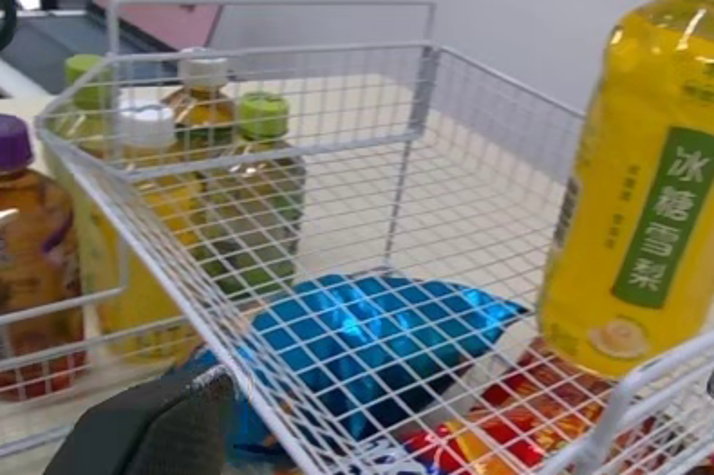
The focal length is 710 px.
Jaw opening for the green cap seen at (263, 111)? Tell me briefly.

2.8 centimeters

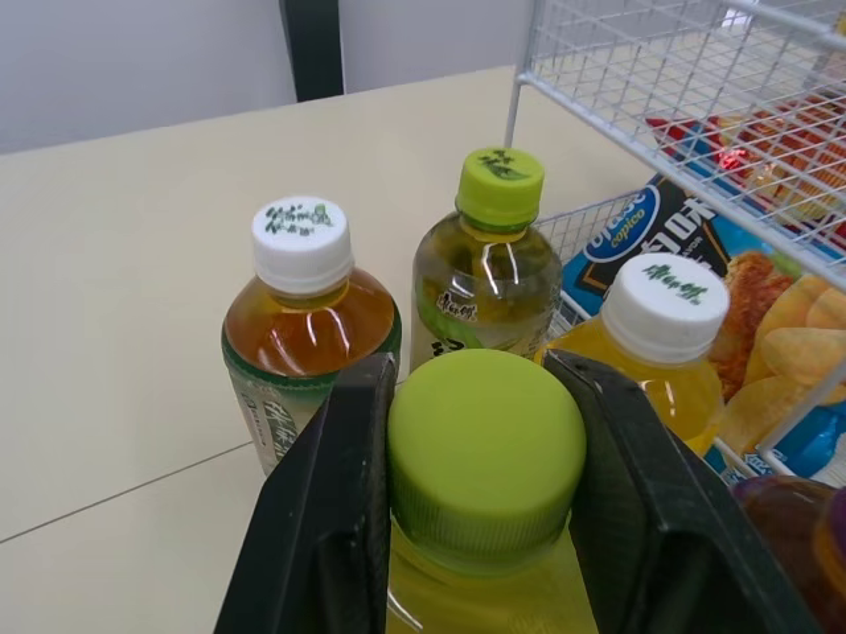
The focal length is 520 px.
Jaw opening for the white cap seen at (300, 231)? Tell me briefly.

2.8 centimeters

